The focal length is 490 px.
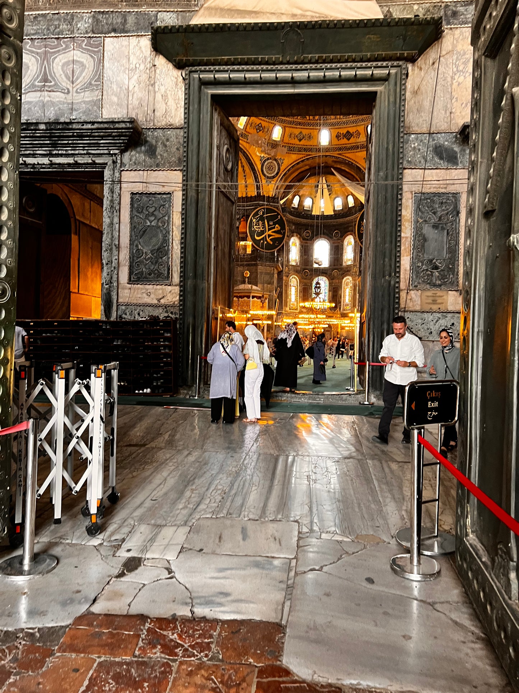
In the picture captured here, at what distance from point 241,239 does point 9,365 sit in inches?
1206

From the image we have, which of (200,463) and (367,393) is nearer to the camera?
(200,463)

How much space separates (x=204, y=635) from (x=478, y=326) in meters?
2.26

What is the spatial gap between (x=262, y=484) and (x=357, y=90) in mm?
9031

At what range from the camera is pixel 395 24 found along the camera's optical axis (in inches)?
386

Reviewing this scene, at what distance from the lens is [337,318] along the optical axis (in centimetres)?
3925

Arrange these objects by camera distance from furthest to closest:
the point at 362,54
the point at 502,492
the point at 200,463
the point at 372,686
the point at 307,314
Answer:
the point at 307,314 > the point at 362,54 > the point at 200,463 > the point at 502,492 > the point at 372,686

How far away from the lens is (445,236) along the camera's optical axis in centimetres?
1012

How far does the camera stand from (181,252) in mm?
10609

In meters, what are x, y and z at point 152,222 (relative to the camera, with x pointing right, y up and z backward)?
(-2.37, 2.75, -10.81)

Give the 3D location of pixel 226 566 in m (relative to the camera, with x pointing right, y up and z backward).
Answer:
(-0.21, -1.38, -3.05)

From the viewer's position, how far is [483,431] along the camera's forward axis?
2.80m

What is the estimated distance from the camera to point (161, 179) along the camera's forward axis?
10.8 metres

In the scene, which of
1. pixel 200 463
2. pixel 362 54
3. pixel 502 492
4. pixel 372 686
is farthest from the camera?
pixel 362 54

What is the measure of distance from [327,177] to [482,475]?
3686 centimetres

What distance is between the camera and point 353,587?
284cm

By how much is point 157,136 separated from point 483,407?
10.1 metres

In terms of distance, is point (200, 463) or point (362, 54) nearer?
point (200, 463)

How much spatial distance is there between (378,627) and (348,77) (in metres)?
10.6

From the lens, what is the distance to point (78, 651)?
221 cm

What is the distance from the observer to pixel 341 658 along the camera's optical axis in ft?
7.27

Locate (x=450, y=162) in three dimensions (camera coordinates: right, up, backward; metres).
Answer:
(3.97, 3.81, -10.09)

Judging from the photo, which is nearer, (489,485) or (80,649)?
(80,649)
